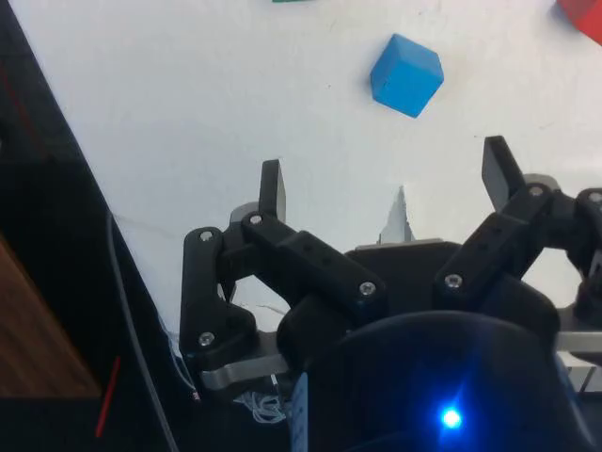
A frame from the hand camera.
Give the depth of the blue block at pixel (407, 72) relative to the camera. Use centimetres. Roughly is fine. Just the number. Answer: 52
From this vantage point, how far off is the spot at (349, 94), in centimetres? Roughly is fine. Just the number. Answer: 60
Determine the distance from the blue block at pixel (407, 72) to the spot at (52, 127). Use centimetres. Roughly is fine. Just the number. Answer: 148
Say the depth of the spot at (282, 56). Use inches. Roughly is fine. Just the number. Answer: 22
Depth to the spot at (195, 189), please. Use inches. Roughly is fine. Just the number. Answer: 28
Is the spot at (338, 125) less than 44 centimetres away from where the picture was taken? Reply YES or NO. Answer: NO
